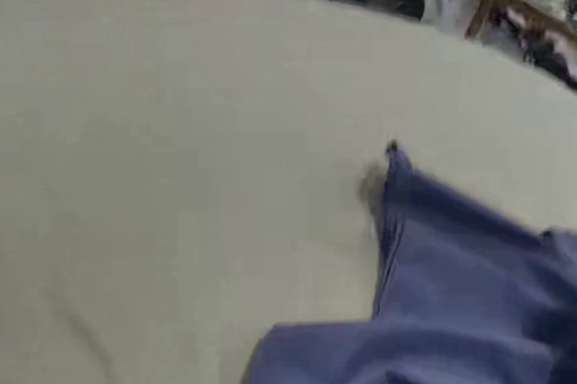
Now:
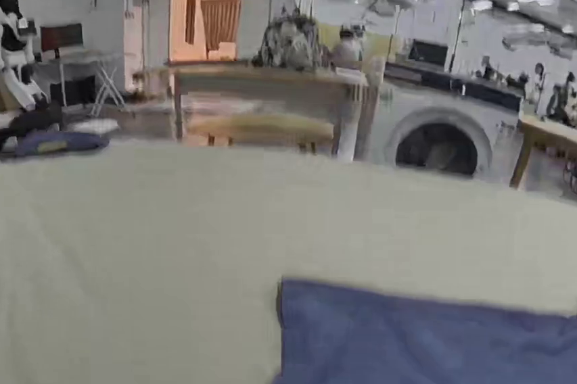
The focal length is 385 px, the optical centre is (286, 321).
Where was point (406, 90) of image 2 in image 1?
out of view
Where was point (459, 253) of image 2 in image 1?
[390, 96]
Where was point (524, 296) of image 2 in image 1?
[485, 167]
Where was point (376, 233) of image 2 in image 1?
[262, 60]
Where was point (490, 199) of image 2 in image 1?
[437, 44]
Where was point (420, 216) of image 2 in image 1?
[337, 46]
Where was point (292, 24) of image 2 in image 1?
out of view
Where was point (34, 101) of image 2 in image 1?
out of view
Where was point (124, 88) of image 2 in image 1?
out of view
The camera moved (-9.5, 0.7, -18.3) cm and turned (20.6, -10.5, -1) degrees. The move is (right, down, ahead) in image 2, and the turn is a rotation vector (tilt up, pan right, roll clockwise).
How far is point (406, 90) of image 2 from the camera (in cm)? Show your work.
Same point in image 1: out of view, so can't triangulate
Depth: about 121.7 cm
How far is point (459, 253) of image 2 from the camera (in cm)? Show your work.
Same point in image 1: (390, 96)
Lens distortion: too large to triangulate
Depth: about 58.2 cm
